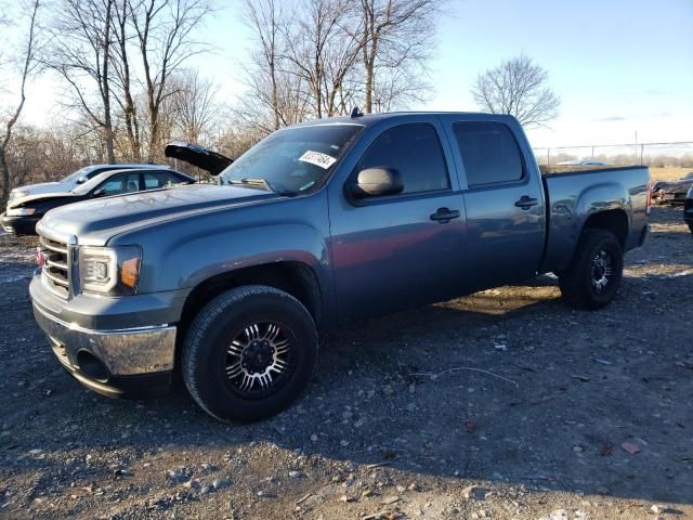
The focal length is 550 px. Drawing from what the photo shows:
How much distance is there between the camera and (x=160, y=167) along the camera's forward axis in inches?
517

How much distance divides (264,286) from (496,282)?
2.23m

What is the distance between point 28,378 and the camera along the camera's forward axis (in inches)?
160

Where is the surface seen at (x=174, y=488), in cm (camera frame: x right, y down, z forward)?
(-87, 116, 278)

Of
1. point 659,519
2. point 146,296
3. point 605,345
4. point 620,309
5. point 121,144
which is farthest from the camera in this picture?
point 121,144

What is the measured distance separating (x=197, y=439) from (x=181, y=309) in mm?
803

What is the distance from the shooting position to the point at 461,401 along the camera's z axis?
3.64 metres

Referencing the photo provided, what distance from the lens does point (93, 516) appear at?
2561mm

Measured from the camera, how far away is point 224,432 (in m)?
3.29

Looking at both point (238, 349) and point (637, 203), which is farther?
point (637, 203)

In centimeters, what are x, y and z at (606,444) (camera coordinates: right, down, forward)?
(147, 104, 309)

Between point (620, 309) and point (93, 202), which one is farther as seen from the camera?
point (620, 309)

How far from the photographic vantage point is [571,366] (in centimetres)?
421

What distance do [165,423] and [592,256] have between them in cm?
418

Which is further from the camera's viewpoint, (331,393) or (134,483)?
(331,393)

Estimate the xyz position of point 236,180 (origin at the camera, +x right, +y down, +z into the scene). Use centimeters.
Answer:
(-84, -61, 420)

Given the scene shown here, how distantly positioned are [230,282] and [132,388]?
33.1 inches

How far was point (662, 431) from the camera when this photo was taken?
3230mm

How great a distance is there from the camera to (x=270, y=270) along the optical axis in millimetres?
3576

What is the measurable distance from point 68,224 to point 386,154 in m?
2.16

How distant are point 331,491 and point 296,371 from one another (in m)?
0.87

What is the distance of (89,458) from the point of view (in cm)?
304

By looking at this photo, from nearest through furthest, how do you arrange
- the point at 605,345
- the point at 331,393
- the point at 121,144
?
the point at 331,393
the point at 605,345
the point at 121,144
